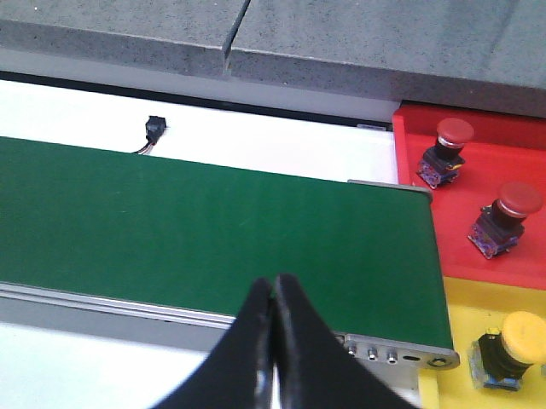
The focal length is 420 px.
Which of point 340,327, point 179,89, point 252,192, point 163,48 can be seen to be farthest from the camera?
point 179,89

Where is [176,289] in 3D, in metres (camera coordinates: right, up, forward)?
(-0.070, -0.070, 0.312)

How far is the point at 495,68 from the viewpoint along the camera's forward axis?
496mm

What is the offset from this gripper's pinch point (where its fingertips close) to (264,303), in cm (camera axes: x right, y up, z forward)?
(-0.4, 0.7, -2.1)

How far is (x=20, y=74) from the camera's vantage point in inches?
23.18

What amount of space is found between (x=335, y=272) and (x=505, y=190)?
0.18 meters

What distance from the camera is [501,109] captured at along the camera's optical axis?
19.71 inches

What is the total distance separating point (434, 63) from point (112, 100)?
414 mm

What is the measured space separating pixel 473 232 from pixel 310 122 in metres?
0.24

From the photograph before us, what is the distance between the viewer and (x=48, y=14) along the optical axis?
52.2 centimetres

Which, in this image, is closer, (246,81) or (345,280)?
(345,280)

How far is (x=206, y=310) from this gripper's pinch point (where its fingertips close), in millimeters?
199

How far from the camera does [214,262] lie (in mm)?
329

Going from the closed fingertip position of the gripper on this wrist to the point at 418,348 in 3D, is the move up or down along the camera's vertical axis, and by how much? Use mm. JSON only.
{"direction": "down", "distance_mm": 74}

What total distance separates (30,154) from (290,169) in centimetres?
27.0

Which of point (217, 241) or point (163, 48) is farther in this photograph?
point (163, 48)

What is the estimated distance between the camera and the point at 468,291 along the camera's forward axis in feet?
1.25

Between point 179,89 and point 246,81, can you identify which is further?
point 179,89

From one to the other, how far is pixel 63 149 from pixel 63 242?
0.361 feet

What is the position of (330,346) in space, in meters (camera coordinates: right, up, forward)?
(0.011, -0.028, 0.078)

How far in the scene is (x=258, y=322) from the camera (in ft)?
0.28

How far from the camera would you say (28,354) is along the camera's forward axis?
1.127ft

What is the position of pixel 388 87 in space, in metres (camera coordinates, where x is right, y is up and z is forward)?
(0.141, 0.128, 0.503)

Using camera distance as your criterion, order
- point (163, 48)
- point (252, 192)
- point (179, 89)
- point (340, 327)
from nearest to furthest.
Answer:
1. point (340, 327)
2. point (252, 192)
3. point (163, 48)
4. point (179, 89)

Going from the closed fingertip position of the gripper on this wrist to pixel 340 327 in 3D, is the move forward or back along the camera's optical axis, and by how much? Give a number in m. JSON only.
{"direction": "forward", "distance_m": 0.183}

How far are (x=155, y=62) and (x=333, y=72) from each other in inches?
8.62

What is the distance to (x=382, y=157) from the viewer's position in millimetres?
526
